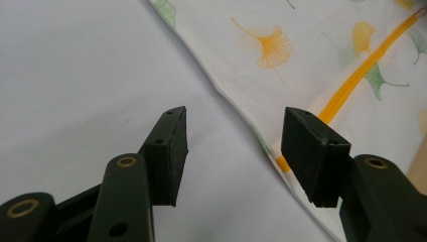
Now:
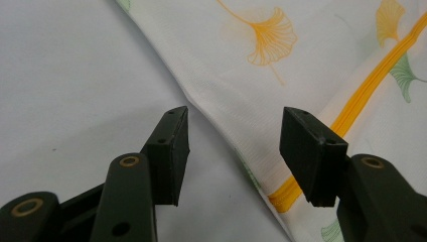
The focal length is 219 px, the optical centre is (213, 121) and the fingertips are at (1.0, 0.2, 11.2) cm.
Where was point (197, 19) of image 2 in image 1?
[220, 33]
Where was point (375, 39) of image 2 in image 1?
[352, 52]
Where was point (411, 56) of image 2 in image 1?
[381, 65]
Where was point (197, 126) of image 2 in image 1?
[222, 110]
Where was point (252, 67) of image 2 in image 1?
[260, 69]
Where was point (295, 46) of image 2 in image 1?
[291, 55]
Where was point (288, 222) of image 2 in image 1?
[292, 180]
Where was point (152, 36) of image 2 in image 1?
[189, 45]
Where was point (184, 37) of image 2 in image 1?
[211, 46]
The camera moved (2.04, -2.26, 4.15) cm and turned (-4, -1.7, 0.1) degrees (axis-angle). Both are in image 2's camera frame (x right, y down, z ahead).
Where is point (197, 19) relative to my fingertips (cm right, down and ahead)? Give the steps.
Match in image 1: (220, 33)
Lens distortion: small
Corrected for the turn = (220, 33) rotated by (4, 1.7, -0.1) degrees = (227, 15)
Disparity in x = 227 − 197 = 30 px
Pixels from centre = 227 − 213 = 14 px
Depth = (focal length × move right − pixels from centre × move ahead) / disparity = (219 × 2.04 − 14 × 4.15) / 30 = (446.76 − 58.1) / 30 = 388.66 / 30 = 13.0 cm
Right of the camera = (x − centre x) × depth / focal length = (197 − 213) × 13.0 / 219 = -0.9 cm
Down from the camera = (y − centre y) × depth / focal length = (19 − 121) × 13.0 / 219 = -6.1 cm
Offset = (right, down, depth) − fingertips = (-0.9, -6.1, 13.0) − (1.0, 0.2, 11.2) = (-1.9, -6.3, 1.8) cm
Would the fingertips close on that exact spot? no
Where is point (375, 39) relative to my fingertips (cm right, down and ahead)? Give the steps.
Match in image 1: (352, 52)
Lens distortion: small
Corrected for the turn = (352, 52) rotated by (4, 1.7, -0.1) degrees = (365, 33)
Disparity in x = 365 − 375 = -10 px
Pixels from centre = 365 − 213 = 152 px
Depth = (focal length × move right − pixels from centre × move ahead) / disparity = (219 × 2.04 − 152 × 4.15) / (-10) = (446.76 − 630.8) / (-10) = -184.04 / (-10) = 18.4 cm
Right of the camera = (x − centre x) × depth / focal length = (375 − 213) × 18.4 / 219 = 13.6 cm
Down from the camera = (y − centre y) × depth / focal length = (39 − 121) × 18.4 / 219 = -6.9 cm
Offset = (right, down, depth) − fingertips = (13.6, -6.9, 18.4) − (1.0, 0.2, 11.2) = (12.6, -7.1, 7.2) cm
Would the fingertips close on that exact spot? no
